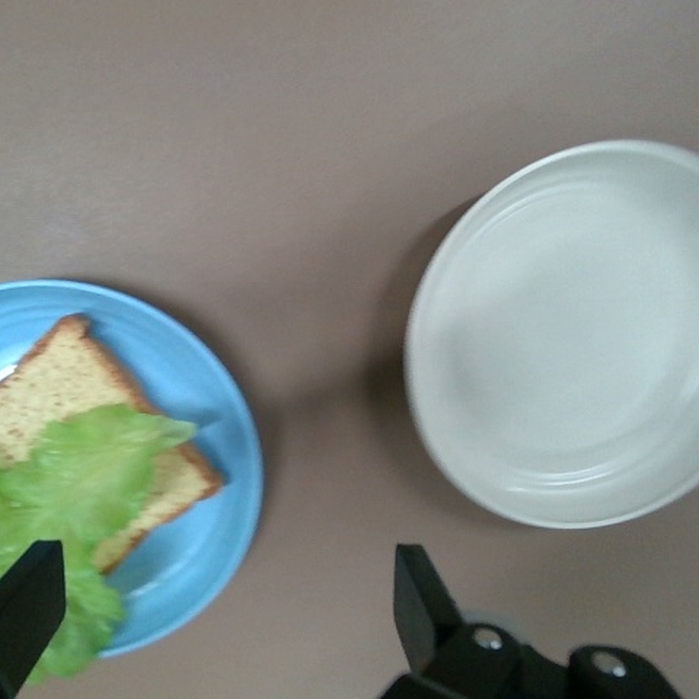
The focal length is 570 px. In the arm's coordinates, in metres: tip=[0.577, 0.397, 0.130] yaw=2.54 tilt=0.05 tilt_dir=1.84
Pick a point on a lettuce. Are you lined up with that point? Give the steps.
Lettuce: pixel (83, 484)
Going straight down, the gripper lands at: (239, 435)
Offset right in the picture ≈ -0.073 m
Offset up in the picture ≈ -0.016 m
Picture right, in the arm's axes = (cos(yaw), sin(yaw)) = (cos(2.54), sin(2.54)) = (-0.824, 0.566)
Picture up, in the arm's axes = (-sin(yaw), cos(yaw)) = (-0.566, -0.824)
Move = offset right × picture right + offset up × picture up = -0.073 × (-0.824, 0.566) + (-0.016) × (-0.566, -0.824) = (0.069, -0.028) m
Goal = tip + move = (0.577, 0.397) + (0.069, -0.028) = (0.646, 0.369) m
Distance to move = √(0.069² + (-0.028)²) = 0.074 m
Lined up (within 0.02 m)? 0.074 ≥ 0.02, so no
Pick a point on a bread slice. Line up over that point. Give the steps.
Bread slice: pixel (70, 374)
Going straight down, the gripper lands at: (239, 435)
Offset right in the picture ≈ -0.081 m
Offset up in the picture ≈ 0.033 m
Picture right, in the arm's axes = (cos(yaw), sin(yaw)) = (cos(2.54), sin(2.54)) = (-0.824, 0.566)
Picture up, in the arm's axes = (-sin(yaw), cos(yaw)) = (-0.566, -0.824)
Move = offset right × picture right + offset up × picture up = -0.081 × (-0.824, 0.566) + 0.033 × (-0.566, -0.824) = (0.048, -0.073) m
Goal = tip + move = (0.577, 0.397) + (0.048, -0.073) = (0.625, 0.324) m
Distance to move = √(0.048² + (-0.073)²) = 0.087 m
Lined up before the move (within 0.02 m)? 0.087 ≥ 0.02, so no
